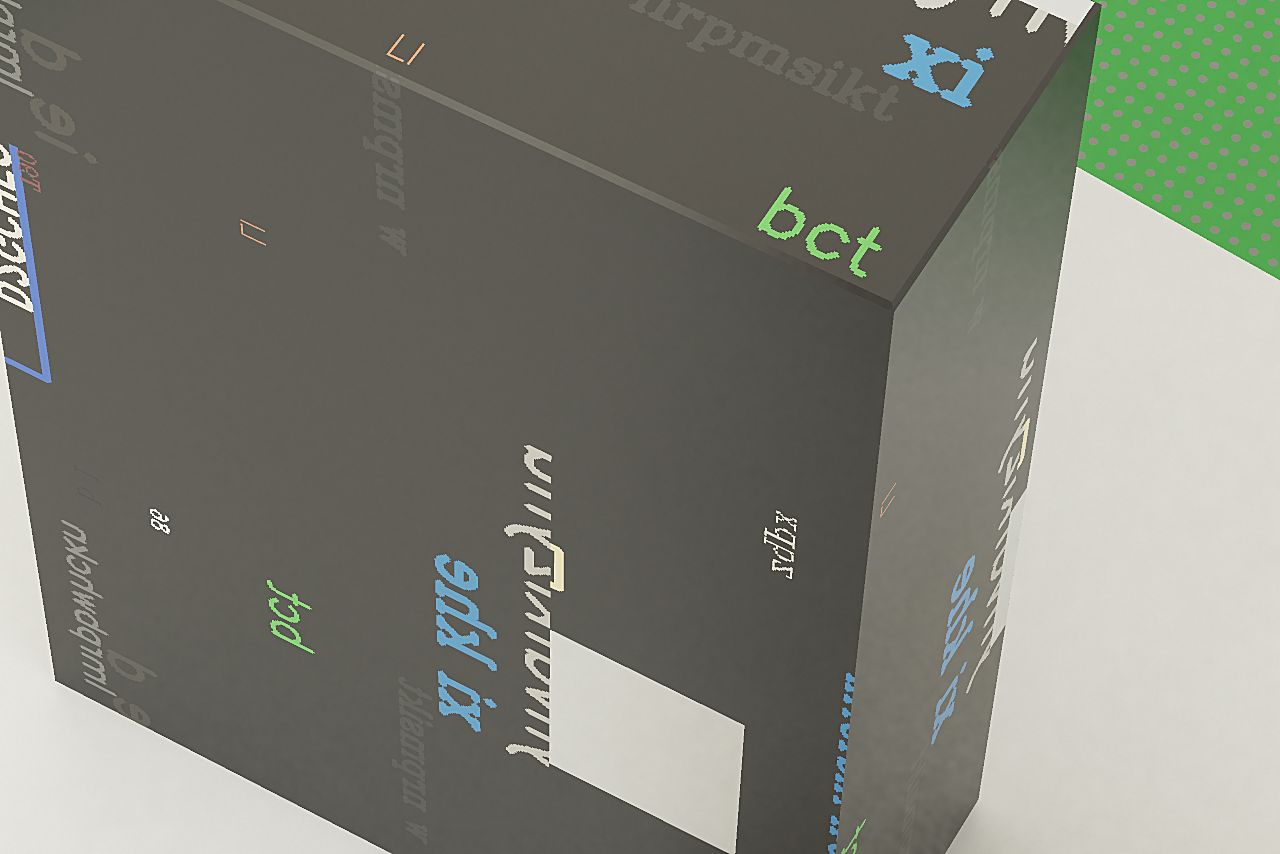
From the viewpoint of this photo, the surface at (19, 562) is 32.4 inches away.
Measured in 3D, the distance from the surface at (19, 562) to the surface at (657, 181) is 9.9 inches.
Weighing the surface at (875, 494) against the surface at (108, 437) for camera distance, the nearer is the surface at (875, 494).
Relative to the camera, the surface at (1189, 620) sits at a depth of 32.3 inches.
